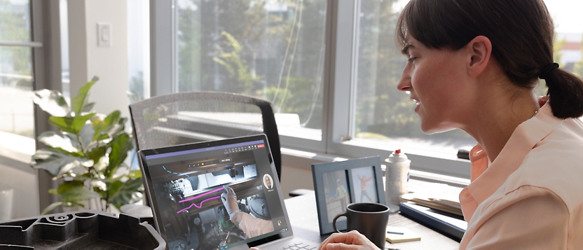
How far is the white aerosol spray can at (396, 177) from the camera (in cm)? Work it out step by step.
Edge pixels: (398, 149), (397, 205)
True span ≈ 16.6 cm
Apparent span = √((398 − 397)² + (205 − 149)²) = 56 px
Focal length ≈ 480 px
Depth = focal length × true span ÷ apparent span = 480 × 16.6 ÷ 56 = 142.3 cm
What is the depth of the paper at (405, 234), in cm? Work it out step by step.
Edge pixels: (385, 234), (421, 237)
True span ≈ 8.2 cm
Apparent span = √((421 − 385)² + (237 − 234)²) = 36 px
Depth = focal length × true span ÷ apparent span = 480 × 8.2 ÷ 36 = 109.3 cm
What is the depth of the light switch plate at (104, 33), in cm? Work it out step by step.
Edge pixels: (104, 22), (104, 47)
True span ≈ 15.9 cm
Apparent span = 47 − 22 = 25 px
Depth = focal length × true span ÷ apparent span = 480 × 15.9 ÷ 25 = 305.3 cm
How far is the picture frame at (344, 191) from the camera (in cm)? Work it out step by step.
Edge pixels: (320, 163), (329, 234)
True span ≈ 18.0 cm
Apparent span = √((329 − 320)² + (234 − 163)²) = 72 px
Depth = focal length × true span ÷ apparent span = 480 × 18.0 ÷ 72 = 120.0 cm
